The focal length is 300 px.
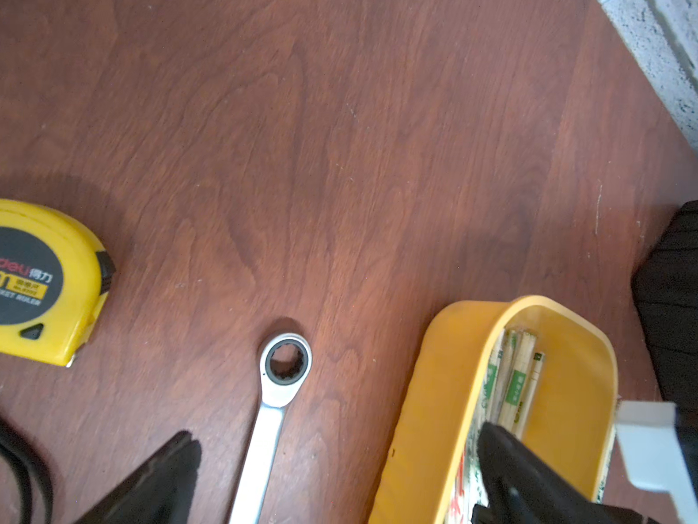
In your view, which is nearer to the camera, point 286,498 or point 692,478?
point 692,478

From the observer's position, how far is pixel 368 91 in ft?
0.666

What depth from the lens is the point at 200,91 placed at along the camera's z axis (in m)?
0.158

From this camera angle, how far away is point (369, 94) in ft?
0.668

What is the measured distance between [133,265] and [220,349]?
0.196 ft

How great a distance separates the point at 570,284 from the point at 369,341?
24.6 centimetres

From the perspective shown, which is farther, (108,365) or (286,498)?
(286,498)

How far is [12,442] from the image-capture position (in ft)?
0.412

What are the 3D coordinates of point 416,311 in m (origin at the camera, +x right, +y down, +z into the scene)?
(0.051, 0.035, 0.226)

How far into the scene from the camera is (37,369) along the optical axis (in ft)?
0.431

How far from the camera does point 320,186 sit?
0.190 meters

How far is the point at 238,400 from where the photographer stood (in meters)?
0.171

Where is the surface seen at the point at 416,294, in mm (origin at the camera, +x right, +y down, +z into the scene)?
(51, 23, 226)

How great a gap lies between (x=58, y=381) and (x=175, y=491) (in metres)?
0.105

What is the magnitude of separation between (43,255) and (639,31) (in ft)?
1.972

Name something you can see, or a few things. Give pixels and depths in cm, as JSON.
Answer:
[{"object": "silver ratchet wrench", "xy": [273, 408], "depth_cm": 17.3}, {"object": "yellow tape measure", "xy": [7, 280], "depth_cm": 10.8}]

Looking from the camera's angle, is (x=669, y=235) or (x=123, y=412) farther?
(x=669, y=235)

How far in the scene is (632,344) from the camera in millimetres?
381
